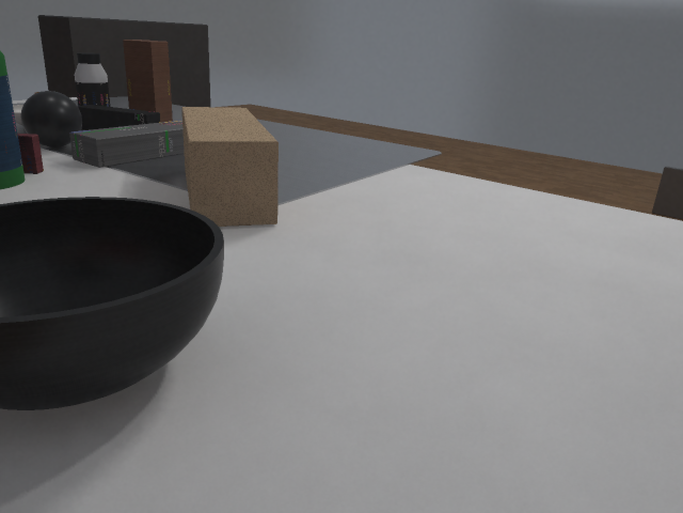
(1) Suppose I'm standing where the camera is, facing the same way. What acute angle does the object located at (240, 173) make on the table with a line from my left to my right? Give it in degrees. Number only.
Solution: 74
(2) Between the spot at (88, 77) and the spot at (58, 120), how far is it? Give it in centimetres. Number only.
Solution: 20.0
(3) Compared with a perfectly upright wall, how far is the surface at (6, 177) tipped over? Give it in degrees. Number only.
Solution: 0
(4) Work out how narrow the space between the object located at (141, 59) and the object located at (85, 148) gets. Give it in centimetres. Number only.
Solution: 13.3
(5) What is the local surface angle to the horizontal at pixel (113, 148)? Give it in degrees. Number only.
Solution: 90
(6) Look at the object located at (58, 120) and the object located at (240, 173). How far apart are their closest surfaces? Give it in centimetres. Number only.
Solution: 15.8
